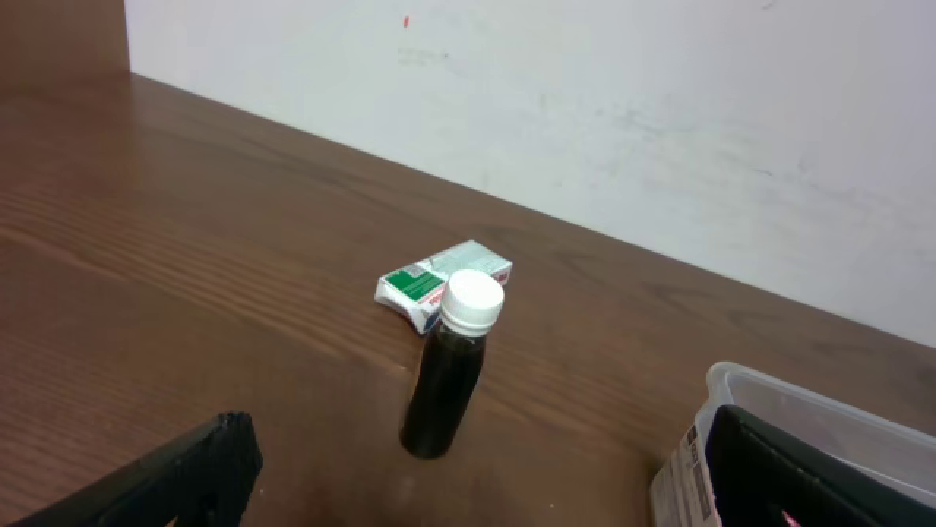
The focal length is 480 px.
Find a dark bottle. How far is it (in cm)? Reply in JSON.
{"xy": [473, 297], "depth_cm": 23.0}
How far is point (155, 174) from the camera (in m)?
0.447
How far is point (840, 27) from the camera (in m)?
0.466
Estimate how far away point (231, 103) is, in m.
0.629
